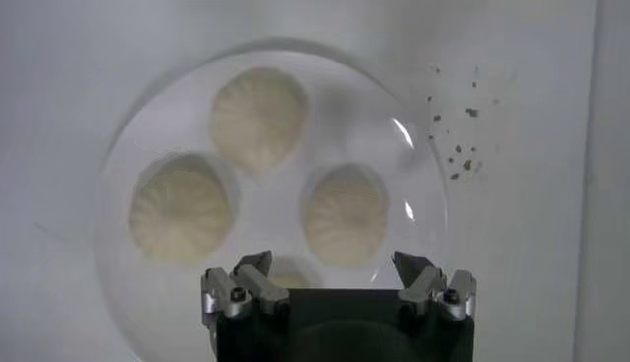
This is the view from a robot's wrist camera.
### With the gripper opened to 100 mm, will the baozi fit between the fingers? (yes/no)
yes

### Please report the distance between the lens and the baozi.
Looks like 299 mm.

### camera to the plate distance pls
Roughly 272 mm.

